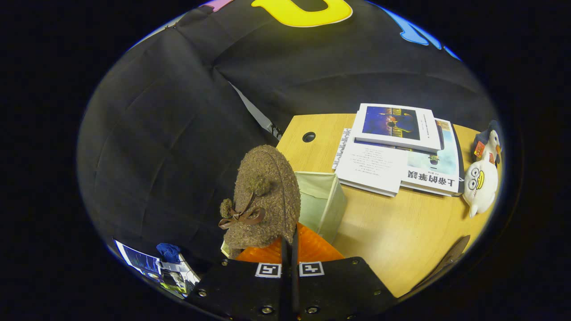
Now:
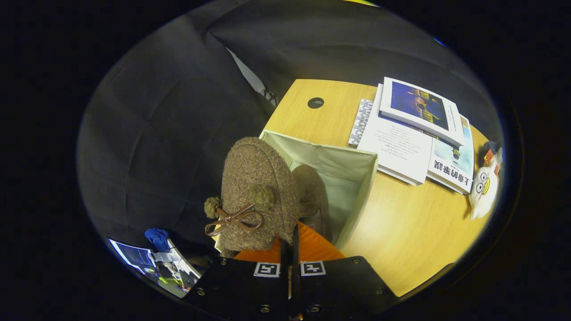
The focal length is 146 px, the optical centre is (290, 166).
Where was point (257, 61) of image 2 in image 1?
[260, 100]
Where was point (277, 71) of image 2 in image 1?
[278, 109]
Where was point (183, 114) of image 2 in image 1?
[200, 147]
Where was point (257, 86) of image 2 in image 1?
[263, 122]
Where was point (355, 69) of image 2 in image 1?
[340, 101]
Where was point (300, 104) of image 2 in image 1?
[296, 140]
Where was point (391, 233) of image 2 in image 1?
[377, 243]
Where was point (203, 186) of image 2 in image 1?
[217, 210]
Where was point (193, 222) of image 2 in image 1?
[206, 240]
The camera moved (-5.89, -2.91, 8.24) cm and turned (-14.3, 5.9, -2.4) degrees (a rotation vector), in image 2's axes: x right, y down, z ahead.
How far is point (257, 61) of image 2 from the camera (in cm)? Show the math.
Same point in image 1: (260, 100)
Lens distortion: too large to triangulate
Estimated depth ≈ 51.2 cm
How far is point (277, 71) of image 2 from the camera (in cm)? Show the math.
Same point in image 1: (278, 109)
Lens distortion: too large to triangulate
Estimated depth ≈ 55.3 cm
